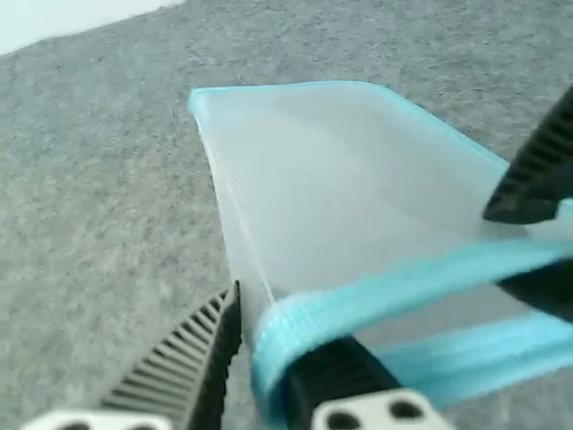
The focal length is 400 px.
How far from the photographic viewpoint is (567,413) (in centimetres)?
14.8

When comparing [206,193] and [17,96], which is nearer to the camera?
[206,193]

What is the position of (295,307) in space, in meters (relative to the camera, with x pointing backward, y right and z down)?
(-0.093, 0.002, 0.021)

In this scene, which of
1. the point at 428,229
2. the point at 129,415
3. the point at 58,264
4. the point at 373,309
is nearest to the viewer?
the point at 129,415

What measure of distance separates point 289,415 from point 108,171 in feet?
0.64

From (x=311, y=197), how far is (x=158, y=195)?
0.09m

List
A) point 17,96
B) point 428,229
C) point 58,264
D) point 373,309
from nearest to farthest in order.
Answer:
1. point 373,309
2. point 428,229
3. point 58,264
4. point 17,96

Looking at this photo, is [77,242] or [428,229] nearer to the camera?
[428,229]

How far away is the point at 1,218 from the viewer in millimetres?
232

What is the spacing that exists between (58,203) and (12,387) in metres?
0.10

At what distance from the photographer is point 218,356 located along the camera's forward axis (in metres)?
0.09

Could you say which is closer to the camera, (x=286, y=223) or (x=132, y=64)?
(x=286, y=223)

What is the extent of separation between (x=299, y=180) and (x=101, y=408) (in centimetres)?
12.6

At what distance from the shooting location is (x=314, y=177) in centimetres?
18.3

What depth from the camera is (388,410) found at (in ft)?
0.22

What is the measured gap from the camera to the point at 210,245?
203 mm

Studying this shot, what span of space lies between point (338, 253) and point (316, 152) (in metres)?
0.06

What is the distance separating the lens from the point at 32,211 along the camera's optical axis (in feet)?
0.75

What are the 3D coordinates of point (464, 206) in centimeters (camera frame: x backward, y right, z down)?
(-16.8, 7.3, -0.4)

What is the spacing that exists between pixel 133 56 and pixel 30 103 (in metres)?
0.08

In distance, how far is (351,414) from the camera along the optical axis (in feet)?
0.21

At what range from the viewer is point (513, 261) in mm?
107

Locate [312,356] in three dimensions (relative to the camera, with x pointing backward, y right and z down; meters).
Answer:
(-0.086, 0.006, 0.030)
